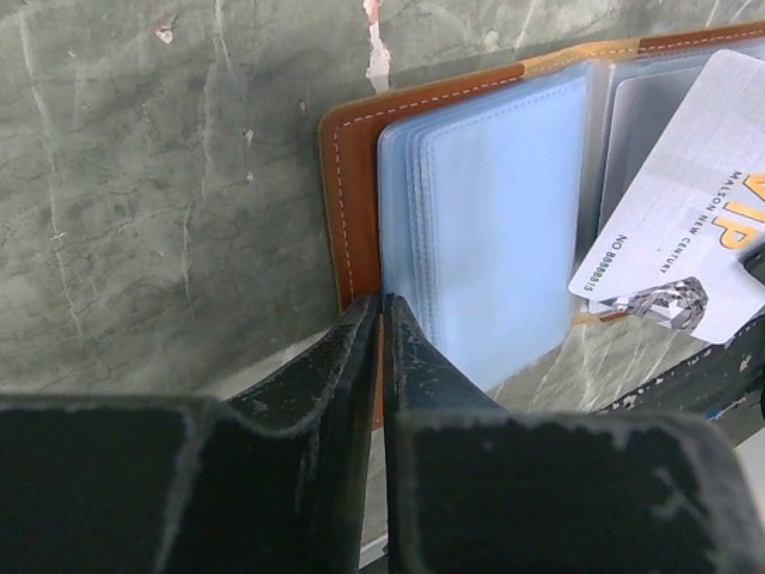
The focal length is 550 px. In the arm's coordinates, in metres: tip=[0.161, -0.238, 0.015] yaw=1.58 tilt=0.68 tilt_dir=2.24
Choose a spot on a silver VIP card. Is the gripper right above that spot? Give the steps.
Silver VIP card: at (748, 166)
Where the gripper would land: (387, 292)
Error right in the image ≈ 0.079 m
Error up in the image ≈ 0.036 m
Image right, in the arm's axes = (cos(yaw), sin(yaw)) = (cos(1.58), sin(1.58)) = (-0.009, 1.000)
Image up, in the arm's axes = (-sin(yaw), cos(yaw)) = (-1.000, -0.009)
Move = error right × image right + error up × image up = 0.079 × (-0.009, 1.000) + 0.036 × (-1.000, -0.009) = (-0.037, 0.079) m
Goal = tip + move = (0.161, -0.238) + (-0.037, 0.079) = (0.124, -0.159) m
Distance to move = √((-0.037)² + 0.079²) = 0.087 m
Lined up (within 0.02 m)? 0.087 ≥ 0.02, so no
